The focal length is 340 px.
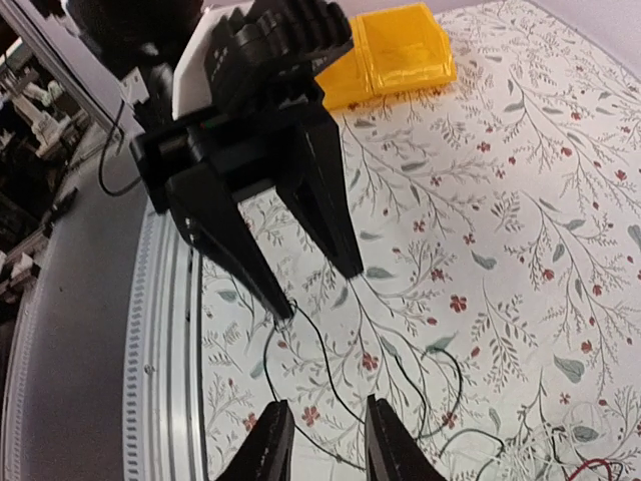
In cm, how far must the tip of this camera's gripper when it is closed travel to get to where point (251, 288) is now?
6.2

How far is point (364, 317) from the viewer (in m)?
0.316

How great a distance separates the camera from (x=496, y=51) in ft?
1.487

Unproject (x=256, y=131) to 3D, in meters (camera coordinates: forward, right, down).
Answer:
(0.138, -0.027, -0.045)

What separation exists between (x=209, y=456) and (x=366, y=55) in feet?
1.711

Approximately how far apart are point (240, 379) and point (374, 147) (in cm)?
31.7

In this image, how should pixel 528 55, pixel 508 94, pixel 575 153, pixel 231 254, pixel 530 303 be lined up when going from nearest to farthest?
1. pixel 231 254
2. pixel 530 303
3. pixel 575 153
4. pixel 508 94
5. pixel 528 55

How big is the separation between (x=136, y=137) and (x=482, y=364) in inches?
11.46

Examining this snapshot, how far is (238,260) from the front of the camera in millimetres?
128

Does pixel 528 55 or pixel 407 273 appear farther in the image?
pixel 528 55

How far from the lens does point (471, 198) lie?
1.114 feet

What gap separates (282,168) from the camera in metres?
0.174

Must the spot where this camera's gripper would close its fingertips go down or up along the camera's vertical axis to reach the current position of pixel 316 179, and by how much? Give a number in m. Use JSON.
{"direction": "up", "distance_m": 0.078}

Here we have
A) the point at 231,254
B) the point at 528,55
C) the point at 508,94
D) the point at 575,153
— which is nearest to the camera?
the point at 231,254

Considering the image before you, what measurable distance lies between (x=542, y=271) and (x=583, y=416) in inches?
5.49

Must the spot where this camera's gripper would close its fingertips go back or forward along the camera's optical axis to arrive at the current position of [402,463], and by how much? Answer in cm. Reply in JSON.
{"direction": "back", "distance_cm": 3.4}

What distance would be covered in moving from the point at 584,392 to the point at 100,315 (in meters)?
0.612

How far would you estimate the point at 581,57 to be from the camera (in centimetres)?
38.7

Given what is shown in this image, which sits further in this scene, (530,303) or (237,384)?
(237,384)

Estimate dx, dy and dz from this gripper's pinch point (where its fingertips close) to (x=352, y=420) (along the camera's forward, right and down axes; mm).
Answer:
(175, 25, 106)

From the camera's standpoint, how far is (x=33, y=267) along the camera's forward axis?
592 mm

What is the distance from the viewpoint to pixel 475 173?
0.354 metres

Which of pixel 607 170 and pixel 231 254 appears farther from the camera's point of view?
pixel 607 170

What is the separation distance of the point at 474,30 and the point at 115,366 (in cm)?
79.5

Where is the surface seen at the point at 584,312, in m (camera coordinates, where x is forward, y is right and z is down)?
(0.240, 0.236, 0.066)

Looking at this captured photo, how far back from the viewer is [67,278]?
1.759 ft

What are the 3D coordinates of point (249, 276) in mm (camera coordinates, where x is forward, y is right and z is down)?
(130, -28, 14)
